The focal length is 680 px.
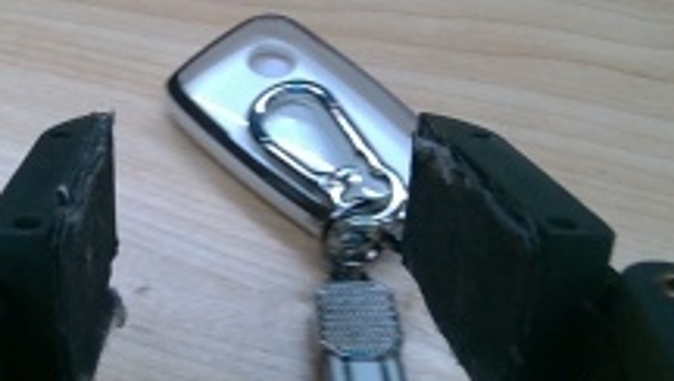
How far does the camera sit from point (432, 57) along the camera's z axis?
20.1 centimetres

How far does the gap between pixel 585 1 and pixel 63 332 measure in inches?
7.99

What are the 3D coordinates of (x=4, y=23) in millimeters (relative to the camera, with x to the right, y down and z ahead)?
(-98, -49, 184)

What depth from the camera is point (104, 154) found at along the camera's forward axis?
0.302 ft

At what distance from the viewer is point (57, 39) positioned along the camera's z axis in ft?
0.602

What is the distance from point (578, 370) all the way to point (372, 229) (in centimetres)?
7.1

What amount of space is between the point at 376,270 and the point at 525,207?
8.0cm

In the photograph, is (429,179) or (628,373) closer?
(628,373)

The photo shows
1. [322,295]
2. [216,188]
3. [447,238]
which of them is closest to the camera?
[447,238]

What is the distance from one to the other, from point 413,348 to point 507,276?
70mm

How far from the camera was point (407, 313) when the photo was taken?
0.152 meters

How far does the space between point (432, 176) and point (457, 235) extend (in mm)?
10

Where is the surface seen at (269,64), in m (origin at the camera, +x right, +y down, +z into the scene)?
(-0.017, -0.032, 0.170)

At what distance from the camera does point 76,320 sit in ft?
0.248

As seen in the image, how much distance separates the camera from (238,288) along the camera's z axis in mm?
149

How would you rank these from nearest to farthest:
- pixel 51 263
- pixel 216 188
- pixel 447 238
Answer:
pixel 51 263 < pixel 447 238 < pixel 216 188

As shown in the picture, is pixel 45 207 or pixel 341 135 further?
pixel 341 135

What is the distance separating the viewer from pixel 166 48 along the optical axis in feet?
0.617

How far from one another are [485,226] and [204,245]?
0.084 metres

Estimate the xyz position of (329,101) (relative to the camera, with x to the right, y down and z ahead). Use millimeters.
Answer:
(-2, -21, 163)

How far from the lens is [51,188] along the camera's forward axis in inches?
2.98

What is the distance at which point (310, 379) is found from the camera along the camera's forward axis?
0.461 ft

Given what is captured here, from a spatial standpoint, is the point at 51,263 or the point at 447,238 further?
the point at 447,238
